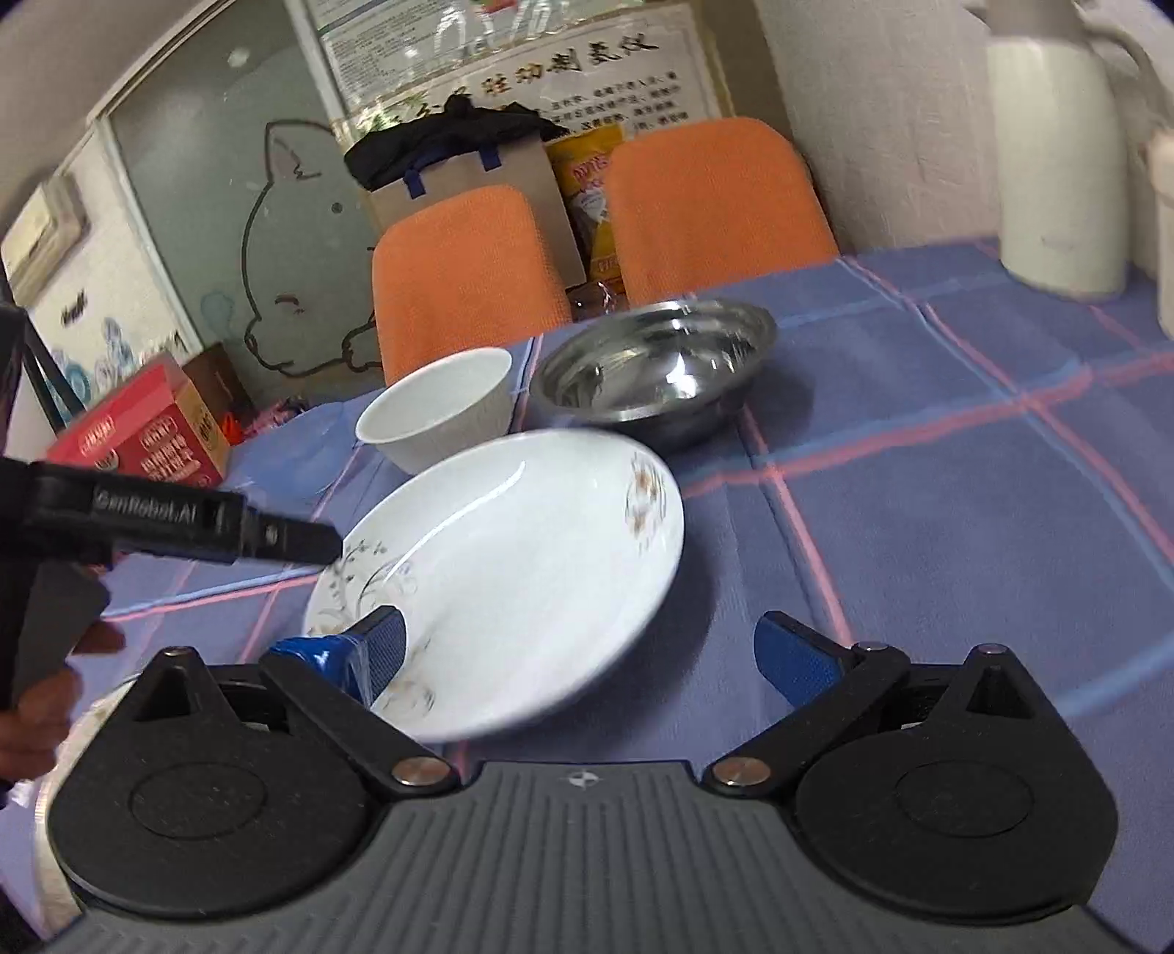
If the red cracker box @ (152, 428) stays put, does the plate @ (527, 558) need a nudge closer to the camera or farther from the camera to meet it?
farther
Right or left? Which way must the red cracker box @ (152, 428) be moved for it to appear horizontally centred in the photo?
right
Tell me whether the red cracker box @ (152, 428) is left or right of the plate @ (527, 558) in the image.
left
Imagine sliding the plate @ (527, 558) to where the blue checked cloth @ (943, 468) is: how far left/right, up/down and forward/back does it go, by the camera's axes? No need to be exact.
8 in right, 2 in up and 2 in back
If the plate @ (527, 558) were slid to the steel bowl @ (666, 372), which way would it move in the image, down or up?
up
